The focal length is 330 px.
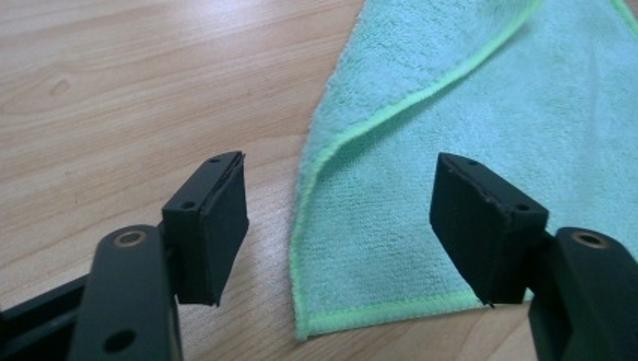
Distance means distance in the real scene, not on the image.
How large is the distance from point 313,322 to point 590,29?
243 millimetres

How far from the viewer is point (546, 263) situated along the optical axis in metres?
0.070

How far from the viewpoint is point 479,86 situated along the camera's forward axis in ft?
0.582

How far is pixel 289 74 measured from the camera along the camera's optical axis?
0.543ft

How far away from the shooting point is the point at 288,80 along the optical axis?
0.163 metres

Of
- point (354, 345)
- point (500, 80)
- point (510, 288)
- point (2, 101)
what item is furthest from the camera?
point (500, 80)

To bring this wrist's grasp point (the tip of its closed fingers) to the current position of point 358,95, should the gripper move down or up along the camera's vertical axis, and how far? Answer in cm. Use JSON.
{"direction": "up", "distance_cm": 3.6}

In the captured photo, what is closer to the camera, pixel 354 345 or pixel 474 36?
pixel 354 345

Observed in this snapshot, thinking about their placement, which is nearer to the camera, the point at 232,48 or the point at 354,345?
the point at 354,345

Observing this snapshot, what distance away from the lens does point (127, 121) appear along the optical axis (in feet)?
0.469

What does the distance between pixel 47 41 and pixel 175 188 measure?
10.3cm

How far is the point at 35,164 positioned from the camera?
0.130 m

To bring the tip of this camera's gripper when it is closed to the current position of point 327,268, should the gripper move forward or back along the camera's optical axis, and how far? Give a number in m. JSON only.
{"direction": "forward", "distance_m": 0.019}

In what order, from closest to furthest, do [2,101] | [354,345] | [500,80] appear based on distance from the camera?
[354,345], [2,101], [500,80]

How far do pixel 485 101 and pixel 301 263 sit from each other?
130mm

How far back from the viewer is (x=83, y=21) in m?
0.164

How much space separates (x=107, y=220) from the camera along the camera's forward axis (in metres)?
0.124

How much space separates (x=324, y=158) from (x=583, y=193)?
0.128 m

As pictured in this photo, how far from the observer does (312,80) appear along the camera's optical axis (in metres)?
0.165

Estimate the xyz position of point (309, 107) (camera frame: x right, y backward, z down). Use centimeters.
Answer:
(-0.5, -15.8, -3.5)

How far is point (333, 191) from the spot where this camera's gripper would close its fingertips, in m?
0.026

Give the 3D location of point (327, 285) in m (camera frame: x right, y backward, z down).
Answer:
(0.003, -0.124, 0.040)

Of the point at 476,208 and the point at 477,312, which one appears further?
the point at 477,312

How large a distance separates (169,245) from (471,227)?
7.5cm

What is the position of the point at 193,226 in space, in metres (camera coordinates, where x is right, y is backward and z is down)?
(-0.028, -0.072, 0.010)

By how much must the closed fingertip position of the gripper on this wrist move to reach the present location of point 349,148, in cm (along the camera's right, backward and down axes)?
(0.9, -3.7, -1.0)

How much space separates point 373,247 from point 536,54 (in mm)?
161
